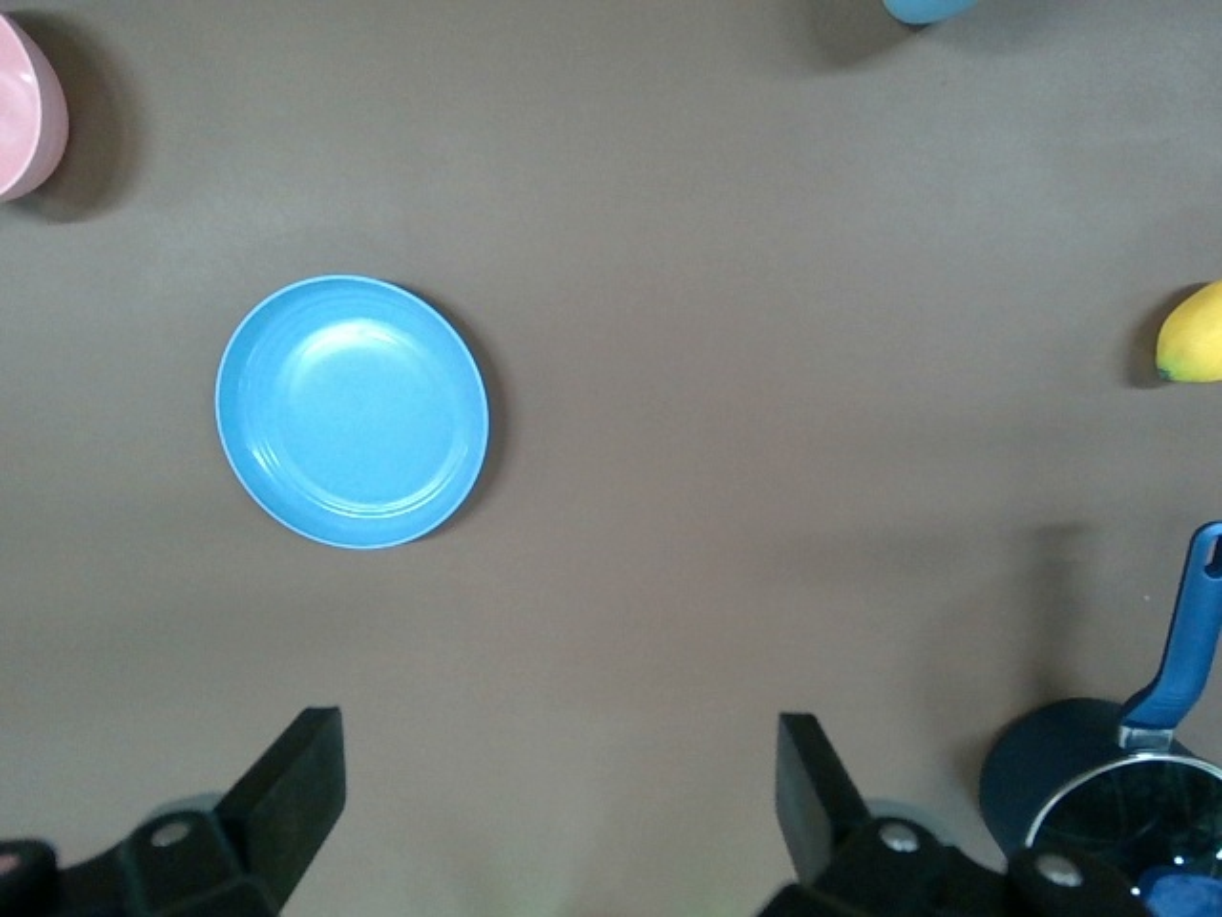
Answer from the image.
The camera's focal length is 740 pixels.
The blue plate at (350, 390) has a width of 7.8 in.
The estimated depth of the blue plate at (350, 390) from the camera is 21.4 in.
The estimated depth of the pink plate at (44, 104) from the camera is 18.3 in.
